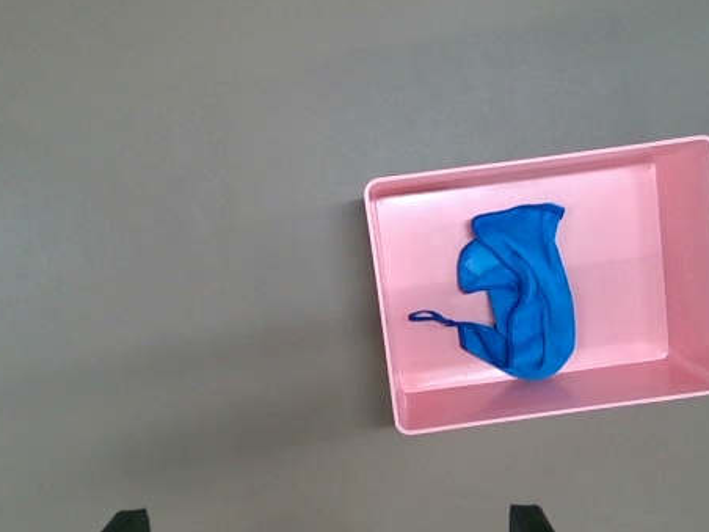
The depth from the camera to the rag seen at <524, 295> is 62 cm.
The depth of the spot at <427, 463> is 67 cm.
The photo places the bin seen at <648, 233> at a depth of 64 cm.
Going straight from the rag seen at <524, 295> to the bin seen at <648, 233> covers 15 cm.
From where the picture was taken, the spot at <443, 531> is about 68 cm away.
